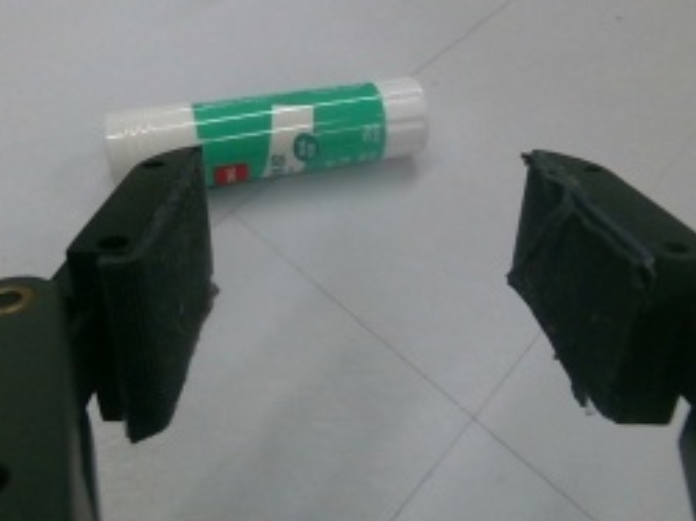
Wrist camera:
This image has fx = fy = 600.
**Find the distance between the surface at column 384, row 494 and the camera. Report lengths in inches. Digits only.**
5.7

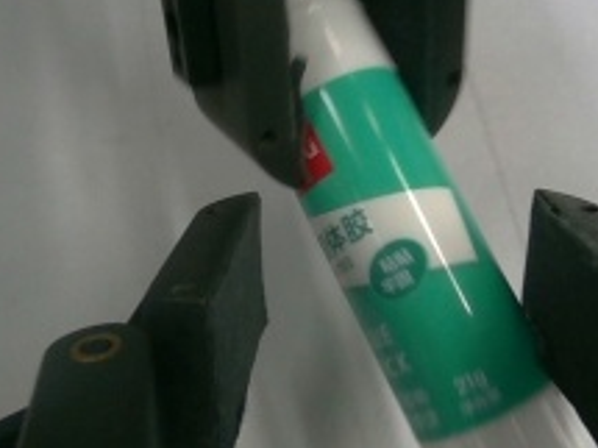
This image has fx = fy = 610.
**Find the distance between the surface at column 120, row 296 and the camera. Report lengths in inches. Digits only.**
5.5

